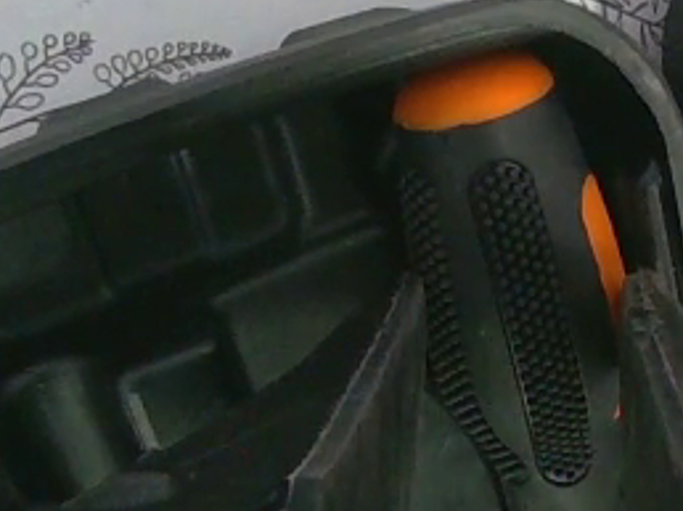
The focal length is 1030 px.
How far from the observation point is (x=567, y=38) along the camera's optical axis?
128 mm

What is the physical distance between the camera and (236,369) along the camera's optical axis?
14.9 cm

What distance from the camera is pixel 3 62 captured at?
0.463 ft

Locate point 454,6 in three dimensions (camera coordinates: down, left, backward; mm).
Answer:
(-31, -14, -126)

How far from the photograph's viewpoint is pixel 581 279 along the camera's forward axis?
0.449 ft

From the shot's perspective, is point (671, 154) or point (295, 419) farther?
point (671, 154)

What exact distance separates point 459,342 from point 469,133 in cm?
3.0

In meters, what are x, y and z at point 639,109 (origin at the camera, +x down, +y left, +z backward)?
(-0.020, -0.040, -0.135)

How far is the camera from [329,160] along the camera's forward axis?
0.149 meters

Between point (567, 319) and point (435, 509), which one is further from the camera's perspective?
point (435, 509)

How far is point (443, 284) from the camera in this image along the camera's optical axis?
141mm

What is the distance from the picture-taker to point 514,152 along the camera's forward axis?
0.132 metres

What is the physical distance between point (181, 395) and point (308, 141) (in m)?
0.038

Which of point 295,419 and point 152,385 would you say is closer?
point 295,419

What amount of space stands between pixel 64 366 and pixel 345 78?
0.053 meters

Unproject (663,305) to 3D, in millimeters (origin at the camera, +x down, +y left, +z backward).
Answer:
(6, -39, -122)

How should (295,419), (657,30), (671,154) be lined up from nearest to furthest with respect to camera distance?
(295,419)
(671,154)
(657,30)

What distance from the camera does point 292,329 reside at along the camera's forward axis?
15.1 cm

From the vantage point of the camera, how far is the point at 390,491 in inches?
3.90

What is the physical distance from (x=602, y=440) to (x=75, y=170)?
0.262 ft

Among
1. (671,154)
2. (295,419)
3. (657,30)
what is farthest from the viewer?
(657,30)
